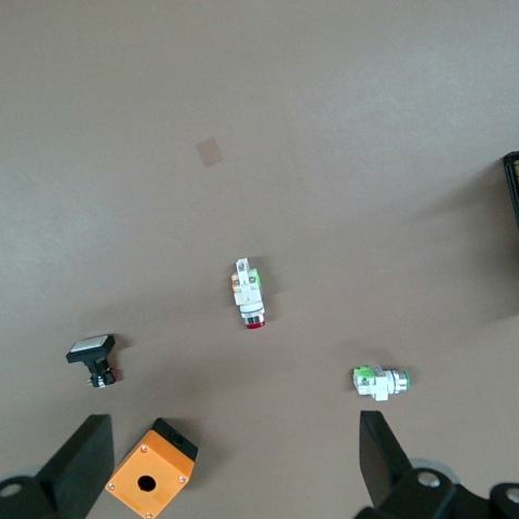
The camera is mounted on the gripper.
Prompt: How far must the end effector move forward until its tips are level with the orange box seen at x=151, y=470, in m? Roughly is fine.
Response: The along-axis distance from the fingertips to the orange box seen at x=151, y=470 works out to 0.31 m.

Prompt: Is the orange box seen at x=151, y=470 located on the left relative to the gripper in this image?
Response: Yes

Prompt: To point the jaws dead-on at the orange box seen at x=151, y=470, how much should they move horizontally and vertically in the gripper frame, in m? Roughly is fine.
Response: To line the gripper up with the orange box seen at x=151, y=470 in its own frame, it should move 0.12 m left and 0.21 m down.

